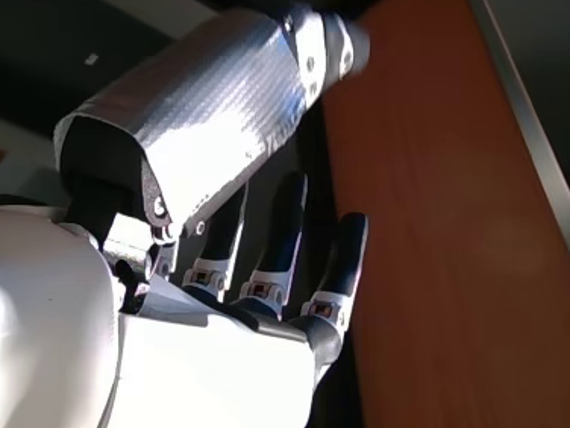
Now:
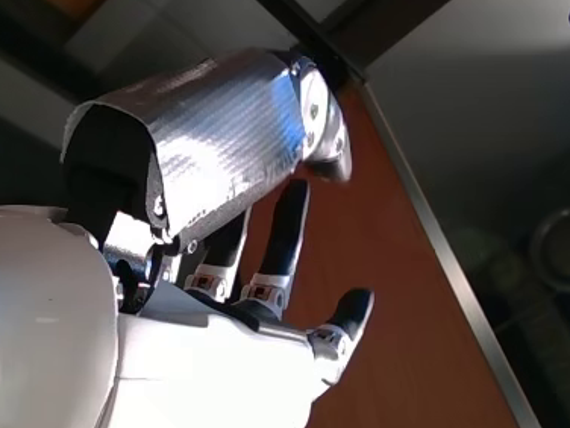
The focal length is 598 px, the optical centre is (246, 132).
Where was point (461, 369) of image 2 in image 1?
[532, 223]
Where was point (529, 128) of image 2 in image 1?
out of view
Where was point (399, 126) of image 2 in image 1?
[522, 2]
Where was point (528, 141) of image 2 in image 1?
out of view
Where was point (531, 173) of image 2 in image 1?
out of view
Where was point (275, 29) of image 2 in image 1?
out of view
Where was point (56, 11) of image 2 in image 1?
out of view
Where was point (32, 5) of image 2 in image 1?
out of view
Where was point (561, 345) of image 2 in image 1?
out of view
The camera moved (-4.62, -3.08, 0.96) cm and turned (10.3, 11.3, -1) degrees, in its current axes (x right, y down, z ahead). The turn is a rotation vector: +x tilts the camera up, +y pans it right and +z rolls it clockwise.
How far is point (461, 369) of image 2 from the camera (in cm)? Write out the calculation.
Same point in image 1: (532, 223)
Lens distortion: small
Corrected for the turn = (532, 223) rotated by (-10.3, -11.3, 1) degrees = (404, 331)
Shift in x = 404 - 461 = -57 px
Pixels from centre = 404 - 246 = 158 px
Depth = (focal length × move right - pixels from centre × move ahead) / shift = (598 × (-4.62) - 158 × 0.96) / (-57) = (-2762.76 - 151.68) / (-57) = -2914.44 / (-57) = 51.1 cm
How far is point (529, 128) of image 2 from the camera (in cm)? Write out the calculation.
Same point in image 1: out of view, so can't triangulate
Estimated depth ≈ 265.5 cm
